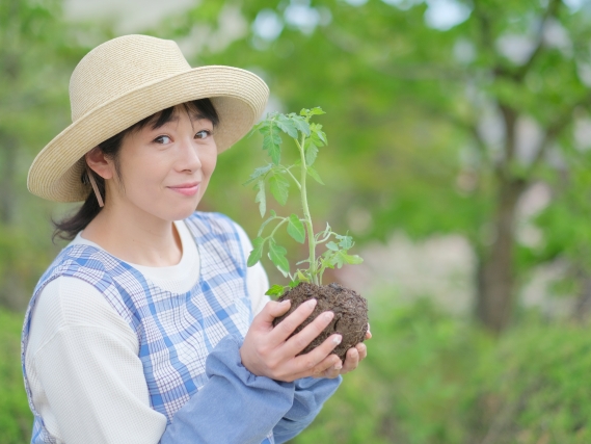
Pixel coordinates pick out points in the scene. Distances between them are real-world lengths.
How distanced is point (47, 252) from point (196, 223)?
4554mm

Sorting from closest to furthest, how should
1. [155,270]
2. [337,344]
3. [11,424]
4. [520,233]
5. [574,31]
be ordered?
[337,344]
[155,270]
[11,424]
[574,31]
[520,233]

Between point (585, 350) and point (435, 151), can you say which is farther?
point (435, 151)

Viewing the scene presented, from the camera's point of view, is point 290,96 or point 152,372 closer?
point 152,372

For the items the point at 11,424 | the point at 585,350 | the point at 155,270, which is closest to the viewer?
the point at 155,270

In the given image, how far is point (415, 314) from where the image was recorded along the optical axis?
6.03 metres

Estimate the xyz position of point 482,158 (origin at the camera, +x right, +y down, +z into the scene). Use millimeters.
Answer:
(1578, -535, 5426)

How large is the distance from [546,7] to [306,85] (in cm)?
183

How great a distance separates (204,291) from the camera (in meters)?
1.76

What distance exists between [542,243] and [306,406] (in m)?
4.06

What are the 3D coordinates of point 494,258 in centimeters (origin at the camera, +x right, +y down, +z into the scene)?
(166, 30, 535)

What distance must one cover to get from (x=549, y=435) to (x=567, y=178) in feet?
11.8

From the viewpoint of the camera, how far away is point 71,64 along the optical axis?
18.1ft

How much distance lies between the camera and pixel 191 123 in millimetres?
1625

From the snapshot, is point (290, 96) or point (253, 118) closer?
point (253, 118)

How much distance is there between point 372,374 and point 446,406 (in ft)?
1.55

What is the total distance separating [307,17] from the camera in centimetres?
466

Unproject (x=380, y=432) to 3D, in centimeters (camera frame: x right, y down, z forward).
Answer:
(48, 117, 359)

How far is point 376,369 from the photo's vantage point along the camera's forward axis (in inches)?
155

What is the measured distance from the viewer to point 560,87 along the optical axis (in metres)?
4.81

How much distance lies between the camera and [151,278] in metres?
1.62

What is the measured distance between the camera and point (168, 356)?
1560 millimetres

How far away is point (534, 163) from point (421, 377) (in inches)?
78.6
